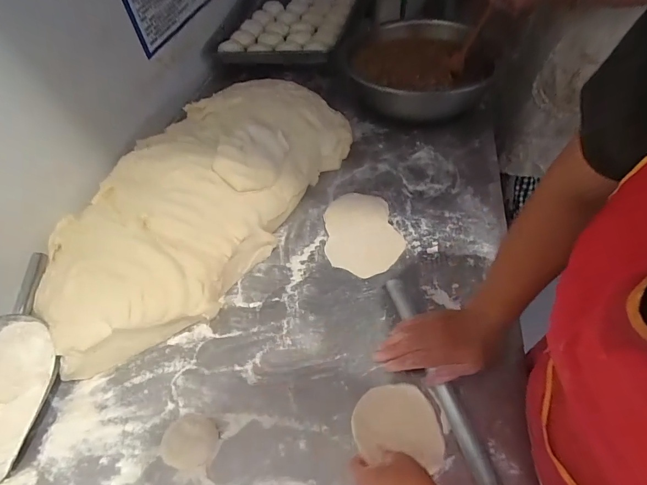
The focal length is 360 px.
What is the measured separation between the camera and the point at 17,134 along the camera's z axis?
658mm

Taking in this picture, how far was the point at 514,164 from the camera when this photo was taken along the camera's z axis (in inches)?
40.64

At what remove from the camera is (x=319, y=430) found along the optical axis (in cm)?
46.9

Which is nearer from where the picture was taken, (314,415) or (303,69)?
(314,415)

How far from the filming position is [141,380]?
523 millimetres

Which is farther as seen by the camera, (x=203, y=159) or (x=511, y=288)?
(x=203, y=159)

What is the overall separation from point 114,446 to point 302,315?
0.297 meters

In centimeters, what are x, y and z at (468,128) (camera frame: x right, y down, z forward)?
(40.8, -31.9, 102.4)

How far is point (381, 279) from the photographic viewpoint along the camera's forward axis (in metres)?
0.609

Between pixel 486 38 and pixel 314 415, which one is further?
pixel 486 38

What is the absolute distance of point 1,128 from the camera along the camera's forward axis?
646 millimetres

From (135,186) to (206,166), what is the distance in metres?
0.127

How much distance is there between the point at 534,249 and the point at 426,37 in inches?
30.91

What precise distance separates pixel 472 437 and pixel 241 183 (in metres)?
0.507

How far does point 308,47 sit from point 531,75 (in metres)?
0.583

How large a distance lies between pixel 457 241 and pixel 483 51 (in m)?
0.538

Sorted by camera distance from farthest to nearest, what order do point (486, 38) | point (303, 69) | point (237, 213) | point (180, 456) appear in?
point (303, 69) → point (486, 38) → point (237, 213) → point (180, 456)

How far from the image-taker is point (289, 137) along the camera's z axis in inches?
27.41

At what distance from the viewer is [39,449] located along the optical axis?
46.5cm

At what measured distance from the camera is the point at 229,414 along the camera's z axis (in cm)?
48.5

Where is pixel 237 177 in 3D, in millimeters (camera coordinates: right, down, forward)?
(-150, -113, 638)

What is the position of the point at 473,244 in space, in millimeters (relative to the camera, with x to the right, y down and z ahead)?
(261, 3, 633)

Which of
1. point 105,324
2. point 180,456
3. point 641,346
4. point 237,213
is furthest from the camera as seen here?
point 237,213
